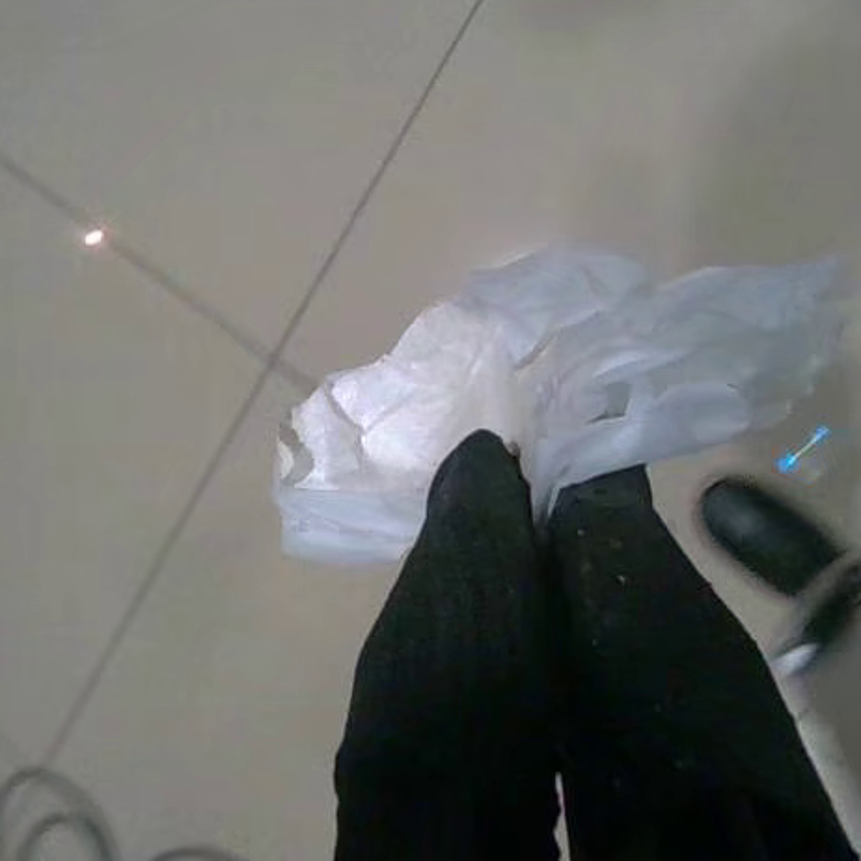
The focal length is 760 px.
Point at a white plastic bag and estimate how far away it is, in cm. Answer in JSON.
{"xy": [597, 368], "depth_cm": 9.3}
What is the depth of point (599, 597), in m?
0.064
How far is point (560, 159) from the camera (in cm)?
65.8
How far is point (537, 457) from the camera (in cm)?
8.3
